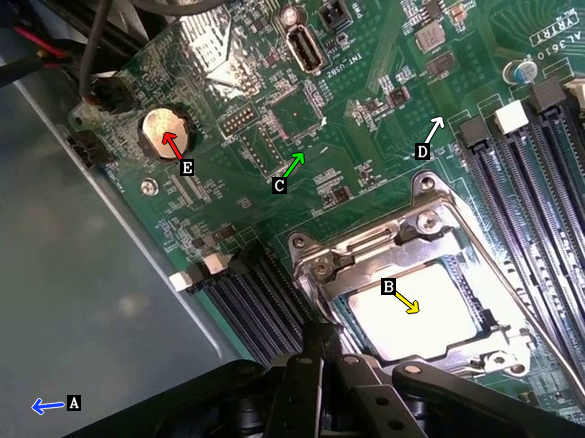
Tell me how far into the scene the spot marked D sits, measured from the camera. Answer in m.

0.123 meters.

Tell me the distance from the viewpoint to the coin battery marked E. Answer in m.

0.142 meters.

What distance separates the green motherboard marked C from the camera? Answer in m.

0.139 meters.

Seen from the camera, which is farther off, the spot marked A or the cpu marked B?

The cpu marked B.

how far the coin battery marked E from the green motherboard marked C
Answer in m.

0.054 meters.

